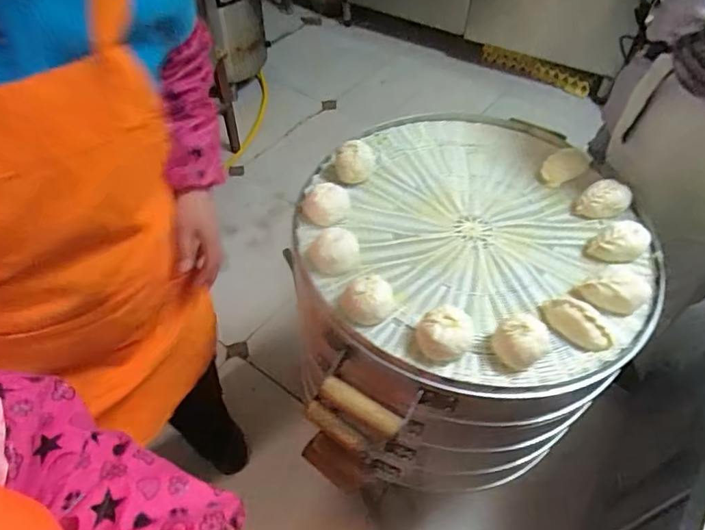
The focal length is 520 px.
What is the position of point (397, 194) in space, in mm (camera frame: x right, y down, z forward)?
(74, -116, 857)

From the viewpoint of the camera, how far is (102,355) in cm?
69.4

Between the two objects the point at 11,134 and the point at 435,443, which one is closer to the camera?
the point at 11,134

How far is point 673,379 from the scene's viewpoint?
1350 mm

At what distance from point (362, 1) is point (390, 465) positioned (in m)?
2.196

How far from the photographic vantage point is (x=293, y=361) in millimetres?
1534

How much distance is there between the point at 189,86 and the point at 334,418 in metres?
0.486

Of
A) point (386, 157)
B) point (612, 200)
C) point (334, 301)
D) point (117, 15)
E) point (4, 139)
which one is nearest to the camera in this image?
point (4, 139)

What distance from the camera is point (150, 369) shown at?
2.591ft

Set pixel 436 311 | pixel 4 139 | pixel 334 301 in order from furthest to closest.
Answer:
pixel 334 301 > pixel 436 311 > pixel 4 139

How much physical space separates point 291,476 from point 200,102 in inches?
42.86

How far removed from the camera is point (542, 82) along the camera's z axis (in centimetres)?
240.3

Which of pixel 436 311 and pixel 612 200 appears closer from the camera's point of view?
pixel 436 311

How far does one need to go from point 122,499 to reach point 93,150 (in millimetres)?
293

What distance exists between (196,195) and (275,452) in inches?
38.87

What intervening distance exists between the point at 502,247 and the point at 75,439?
2.064ft

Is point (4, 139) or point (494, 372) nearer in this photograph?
point (4, 139)

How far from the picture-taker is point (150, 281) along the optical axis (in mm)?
642

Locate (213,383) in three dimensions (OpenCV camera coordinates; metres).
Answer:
(-0.345, 0.295, 1.308)

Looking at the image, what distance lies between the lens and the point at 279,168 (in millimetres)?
2068

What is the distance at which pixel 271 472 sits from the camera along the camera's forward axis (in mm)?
1443

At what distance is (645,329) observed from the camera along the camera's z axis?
2.323 feet

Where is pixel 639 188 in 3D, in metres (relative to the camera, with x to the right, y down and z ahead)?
(0.464, -0.123, 0.846)
